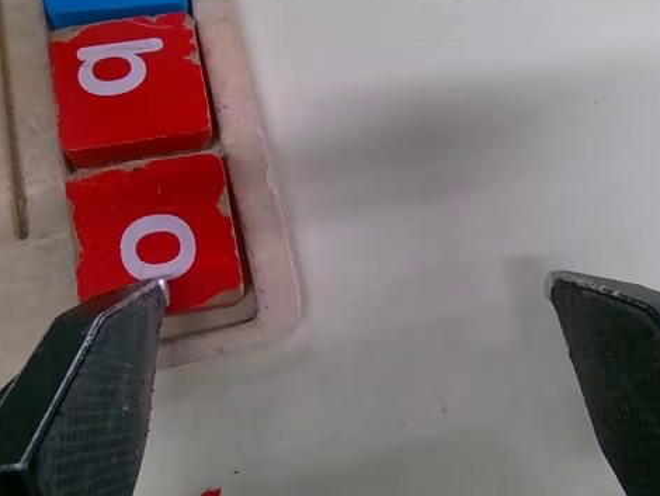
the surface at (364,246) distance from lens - 127 mm
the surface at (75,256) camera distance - 110 mm
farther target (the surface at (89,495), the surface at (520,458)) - The surface at (520,458)
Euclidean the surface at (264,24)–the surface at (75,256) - 76 mm
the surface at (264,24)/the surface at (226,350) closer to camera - The surface at (226,350)
